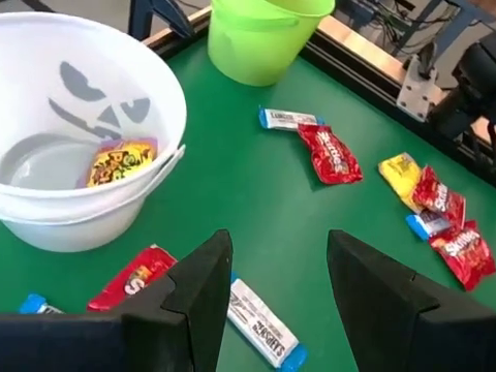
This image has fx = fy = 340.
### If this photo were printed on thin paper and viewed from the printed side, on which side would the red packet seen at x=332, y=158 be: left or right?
Right

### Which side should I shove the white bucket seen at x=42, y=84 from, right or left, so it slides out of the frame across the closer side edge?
Right

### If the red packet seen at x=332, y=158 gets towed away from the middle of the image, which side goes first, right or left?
Right

